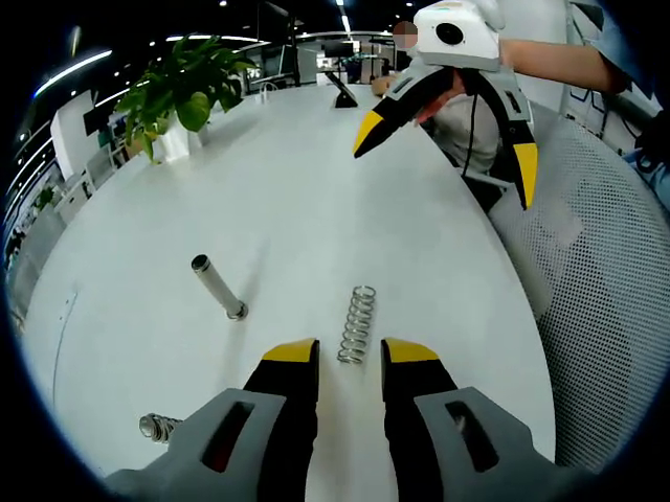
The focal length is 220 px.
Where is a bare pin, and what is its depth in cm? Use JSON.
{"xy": [218, 287], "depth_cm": 11.7}
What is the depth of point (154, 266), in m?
0.176
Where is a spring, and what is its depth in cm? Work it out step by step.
Location: (358, 324)
Edges: (345, 322), (371, 328)
Size in pixels = sqrt((371 - 345)**2 + (328 - 322)**2) = 27 px
True size ~ 1.7 cm
Distance from the camera = focal length * true size / size in pixels = 220 * 1.7 / 27 = 13.9 cm
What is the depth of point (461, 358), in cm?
11.6
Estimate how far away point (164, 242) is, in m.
0.202
